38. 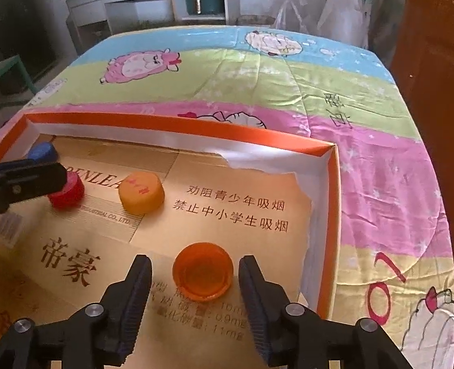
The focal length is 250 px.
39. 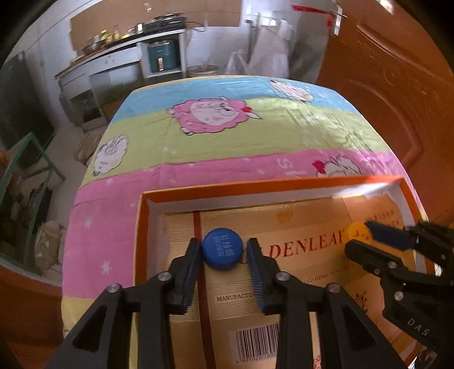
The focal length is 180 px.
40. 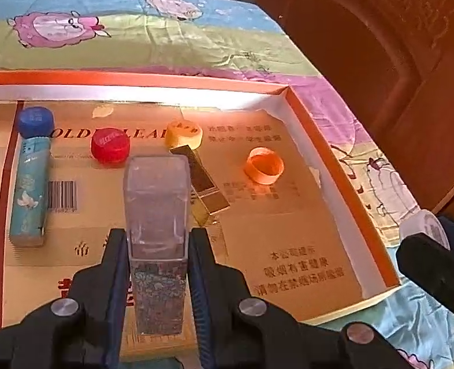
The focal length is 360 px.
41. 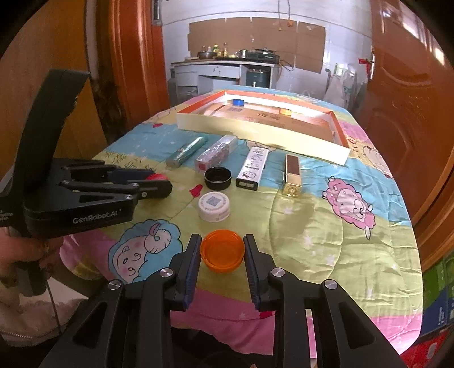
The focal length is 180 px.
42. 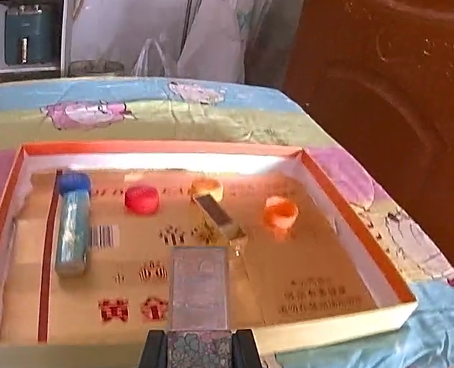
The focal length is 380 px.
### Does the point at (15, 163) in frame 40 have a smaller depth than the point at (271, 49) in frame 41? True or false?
true

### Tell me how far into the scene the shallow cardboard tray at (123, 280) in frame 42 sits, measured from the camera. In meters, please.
0.253

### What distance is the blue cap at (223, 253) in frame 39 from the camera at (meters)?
0.113

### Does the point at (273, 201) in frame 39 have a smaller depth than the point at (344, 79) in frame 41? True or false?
true

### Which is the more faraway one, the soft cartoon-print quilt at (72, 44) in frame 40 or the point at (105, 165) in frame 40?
soft cartoon-print quilt at (72, 44) in frame 40

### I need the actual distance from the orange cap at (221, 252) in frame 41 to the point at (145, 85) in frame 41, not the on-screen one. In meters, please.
0.399

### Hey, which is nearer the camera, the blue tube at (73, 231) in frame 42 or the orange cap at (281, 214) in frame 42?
blue tube

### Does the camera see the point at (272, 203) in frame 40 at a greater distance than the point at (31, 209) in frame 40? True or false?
true

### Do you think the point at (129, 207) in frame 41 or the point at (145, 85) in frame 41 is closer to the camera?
point at (129, 207) in frame 41

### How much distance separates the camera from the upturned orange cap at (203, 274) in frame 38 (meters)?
0.122

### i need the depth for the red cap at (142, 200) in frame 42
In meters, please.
0.316

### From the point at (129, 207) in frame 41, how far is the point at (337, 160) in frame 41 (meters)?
0.266

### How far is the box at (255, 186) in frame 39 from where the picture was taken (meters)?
0.125

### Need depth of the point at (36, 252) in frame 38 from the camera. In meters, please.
0.134

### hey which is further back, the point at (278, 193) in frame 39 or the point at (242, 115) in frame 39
point at (242, 115) in frame 39

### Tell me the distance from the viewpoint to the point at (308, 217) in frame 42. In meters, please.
0.362

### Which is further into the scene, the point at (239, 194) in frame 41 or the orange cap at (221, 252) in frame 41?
point at (239, 194) in frame 41

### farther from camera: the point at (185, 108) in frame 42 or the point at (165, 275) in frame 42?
point at (185, 108) in frame 42

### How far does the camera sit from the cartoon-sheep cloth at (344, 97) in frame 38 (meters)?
0.249

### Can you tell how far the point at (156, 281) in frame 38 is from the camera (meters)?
0.128

